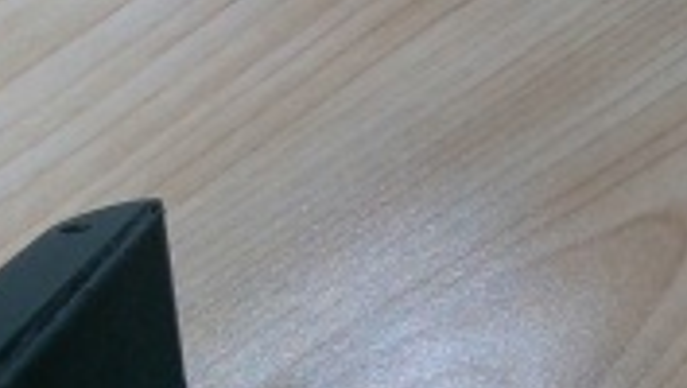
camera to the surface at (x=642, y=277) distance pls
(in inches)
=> ~4.7 in
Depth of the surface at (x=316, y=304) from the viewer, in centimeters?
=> ~12.5 cm
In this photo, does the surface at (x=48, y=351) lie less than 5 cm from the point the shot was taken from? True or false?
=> false
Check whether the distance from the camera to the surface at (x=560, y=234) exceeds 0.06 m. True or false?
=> true
